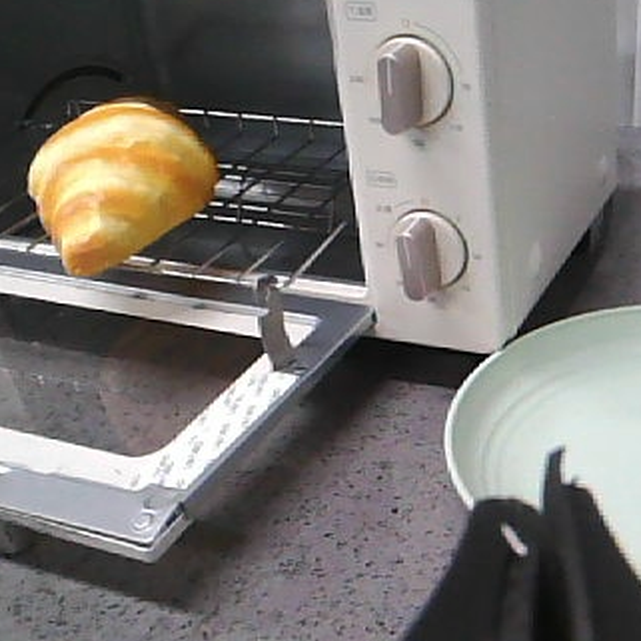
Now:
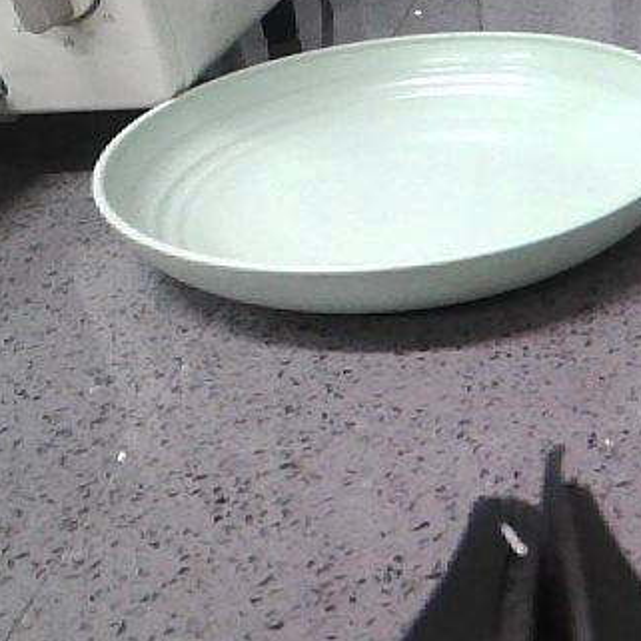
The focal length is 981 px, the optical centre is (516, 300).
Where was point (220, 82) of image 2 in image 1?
[537, 334]
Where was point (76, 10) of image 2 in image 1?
[444, 281]
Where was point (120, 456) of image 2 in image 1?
out of view
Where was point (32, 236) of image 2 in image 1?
[382, 451]
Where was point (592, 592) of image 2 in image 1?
on the gripper
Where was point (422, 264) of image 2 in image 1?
out of view
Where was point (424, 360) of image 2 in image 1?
out of view
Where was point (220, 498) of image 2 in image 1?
out of view
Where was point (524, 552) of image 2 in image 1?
on the gripper
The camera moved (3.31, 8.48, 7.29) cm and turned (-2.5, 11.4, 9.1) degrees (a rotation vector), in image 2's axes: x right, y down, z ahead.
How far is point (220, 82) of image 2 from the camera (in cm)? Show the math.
Match in image 1: (537, 334)
Lens distortion: small
Corrected for the turn = (537, 334) rotated by (2.5, -11.4, -9.1) degrees = (343, 303)
Disparity in y = 303 - 82 = 221 px
Pixels from centre = 303 - 300 = 3 px
Depth = (focal length * move down - pixels from centre * move ahead) / disparity = (981 * 8.48 - 3 * 7.29) / 221 = (8318.88 - 21.87) / 221 = 8297.01 / 221 = 37.5 cm
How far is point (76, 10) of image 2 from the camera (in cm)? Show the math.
Match in image 1: (444, 281)
Lens distortion: small
Corrected for the turn = (444, 281) rotated by (2.5, -11.4, -9.1) degrees = (237, 265)
Disparity in y = 265 - 10 = 255 px
Pixels from centre = 265 - 300 = -35 px
Depth = (focal length * move down - pixels from centre * move ahead) / disparity = (981 * 8.48 - (-35) * 7.29) / 255 = (8318.88 - (-255.15)) / 255 = 8574.03 / 255 = 33.6 cm
